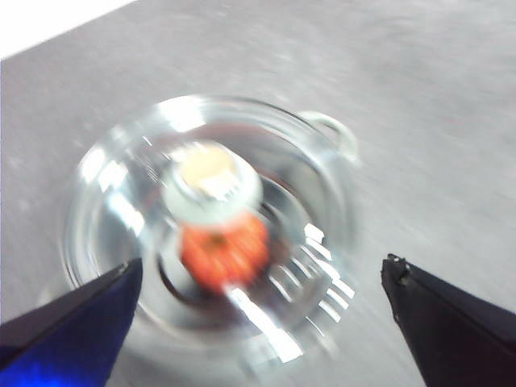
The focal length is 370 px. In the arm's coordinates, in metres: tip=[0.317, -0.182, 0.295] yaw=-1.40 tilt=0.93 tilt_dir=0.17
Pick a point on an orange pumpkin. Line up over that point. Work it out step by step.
Orange pumpkin: at (221, 257)
Where the gripper would land: (265, 372)
Offset right in the image ≈ -0.038 m
Offset up in the image ≈ 0.078 m
Image right, in the arm's axes = (cos(yaw), sin(yaw)) = (cos(-1.40), sin(-1.40)) = (0.170, -0.985)
Image up, in the arm's axes = (-sin(yaw), cos(yaw)) = (0.985, 0.170)
Move = offset right · image right + offset up · image up = -0.038 · (0.170, -0.985) + 0.078 · (0.985, 0.170) = (0.070, 0.051) m
Goal = tip + move = (0.317, -0.182) + (0.070, 0.051) = (0.387, -0.131) m
Distance to move = √(0.070² + 0.051²) = 0.087 m
Lined up already (within 0.02 m)? 0.087 ≥ 0.02, so no
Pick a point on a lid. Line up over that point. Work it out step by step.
Lid: at (203, 181)
Where the gripper would land: (265, 372)
Offset right in the image ≈ -0.042 m
Offset up in the image ≈ 0.097 m
Image right, in the arm's axes = (cos(yaw), sin(yaw)) = (cos(-1.40), sin(-1.40)) = (0.170, -0.985)
Image up, in the arm's axes = (-sin(yaw), cos(yaw)) = (0.985, 0.170)
Move = offset right · image right + offset up · image up = -0.042 · (0.170, -0.985) + 0.097 · (0.985, 0.170) = (0.088, 0.058) m
Goal = tip + move = (0.317, -0.182) + (0.088, 0.058) = (0.405, -0.124) m
Distance to move = √(0.088² + 0.058²) = 0.105 m
Lined up already (within 0.02 m)? 0.105 ≥ 0.02, so no
